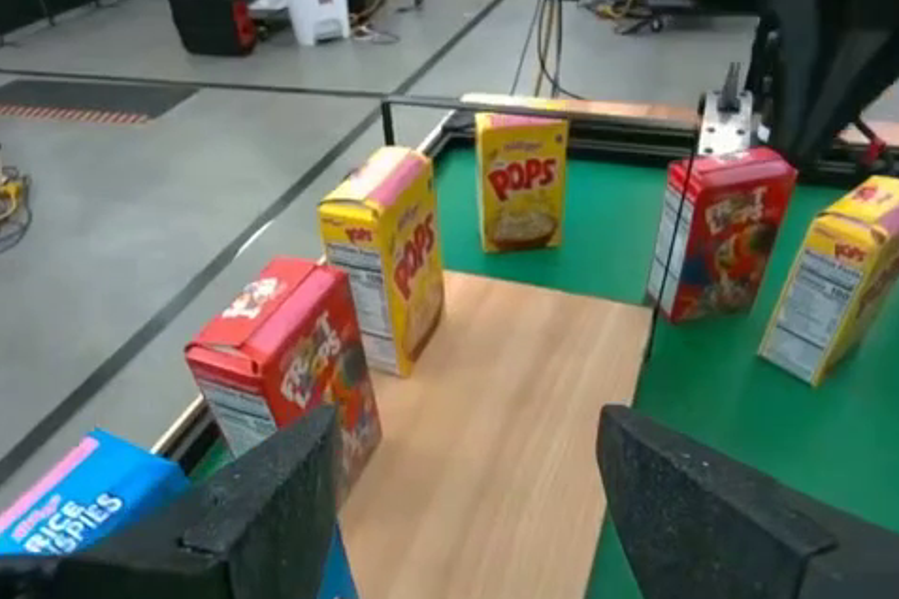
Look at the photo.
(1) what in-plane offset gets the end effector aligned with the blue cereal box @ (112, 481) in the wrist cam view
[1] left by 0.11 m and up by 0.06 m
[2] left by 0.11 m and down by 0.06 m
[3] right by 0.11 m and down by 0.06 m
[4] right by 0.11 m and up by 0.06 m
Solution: [2]
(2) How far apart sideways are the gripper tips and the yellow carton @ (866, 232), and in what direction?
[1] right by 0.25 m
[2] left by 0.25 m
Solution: [1]
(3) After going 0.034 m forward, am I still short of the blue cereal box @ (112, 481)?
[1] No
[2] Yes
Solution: [2]
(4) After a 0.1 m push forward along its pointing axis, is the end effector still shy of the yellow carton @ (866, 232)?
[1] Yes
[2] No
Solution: [1]
